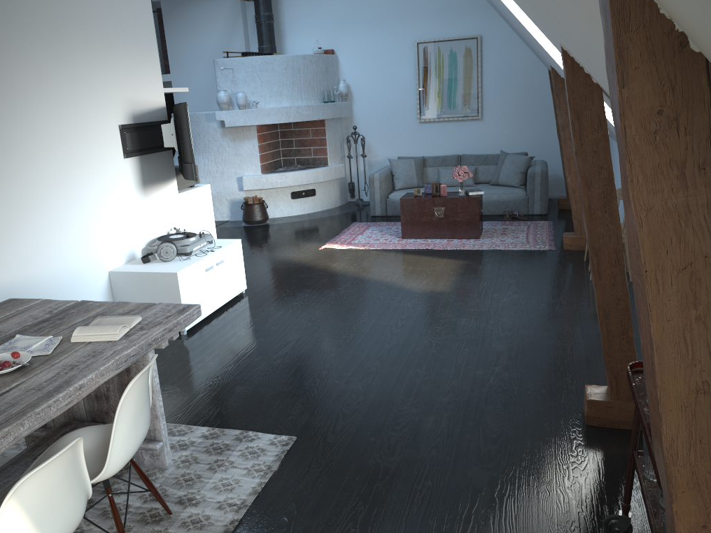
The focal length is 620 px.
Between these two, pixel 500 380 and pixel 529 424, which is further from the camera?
pixel 500 380

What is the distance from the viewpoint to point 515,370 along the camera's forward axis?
3.83 m

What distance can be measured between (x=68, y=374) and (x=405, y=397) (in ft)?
6.25

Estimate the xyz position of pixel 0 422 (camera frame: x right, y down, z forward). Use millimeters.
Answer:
(-1112, 490, 1942)

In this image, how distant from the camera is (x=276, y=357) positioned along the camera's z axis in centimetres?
426

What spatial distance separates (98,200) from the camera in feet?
15.4

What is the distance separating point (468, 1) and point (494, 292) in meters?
5.47

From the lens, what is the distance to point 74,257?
4452 millimetres

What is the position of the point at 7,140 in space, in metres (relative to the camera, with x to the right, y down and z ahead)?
(-2.18, -0.78, 3.88)

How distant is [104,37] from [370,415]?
3.51m

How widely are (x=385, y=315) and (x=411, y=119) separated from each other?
544 centimetres

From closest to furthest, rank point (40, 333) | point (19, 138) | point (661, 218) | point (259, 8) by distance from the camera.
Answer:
point (661, 218) → point (40, 333) → point (19, 138) → point (259, 8)

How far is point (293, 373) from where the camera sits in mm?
3996

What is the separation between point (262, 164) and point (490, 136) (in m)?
3.46

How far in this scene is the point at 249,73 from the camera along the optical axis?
8.80 meters

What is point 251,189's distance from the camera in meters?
9.06

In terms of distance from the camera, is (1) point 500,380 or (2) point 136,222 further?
(2) point 136,222

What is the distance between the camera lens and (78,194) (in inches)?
176

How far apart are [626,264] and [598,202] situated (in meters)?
3.02

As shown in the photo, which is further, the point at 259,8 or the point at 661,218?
the point at 259,8

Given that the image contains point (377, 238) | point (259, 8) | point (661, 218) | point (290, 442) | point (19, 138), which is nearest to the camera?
point (661, 218)

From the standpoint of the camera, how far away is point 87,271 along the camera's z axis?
4.58 meters

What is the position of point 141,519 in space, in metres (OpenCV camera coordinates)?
(-0.92, 1.09, 2.66)
